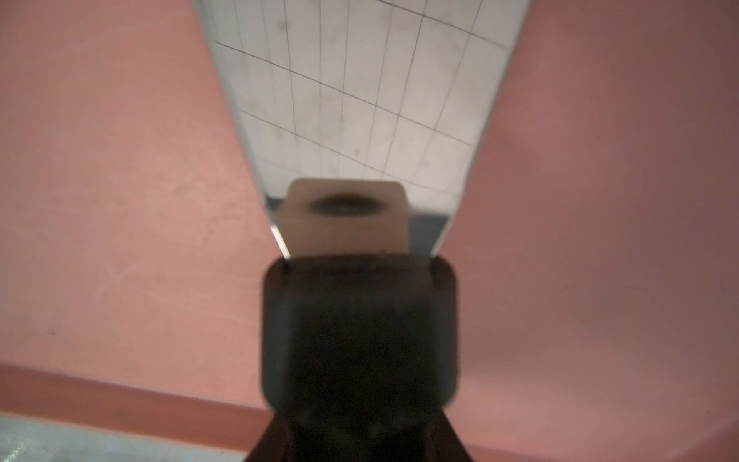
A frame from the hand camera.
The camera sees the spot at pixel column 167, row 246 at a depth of 0.080 meters.
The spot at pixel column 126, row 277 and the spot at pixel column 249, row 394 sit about 0.063 meters from each other.
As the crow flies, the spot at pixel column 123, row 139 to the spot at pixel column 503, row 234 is 0.102 meters.
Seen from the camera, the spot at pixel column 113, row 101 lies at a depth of 0.062 meters.
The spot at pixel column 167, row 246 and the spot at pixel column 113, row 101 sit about 0.038 meters from each other.
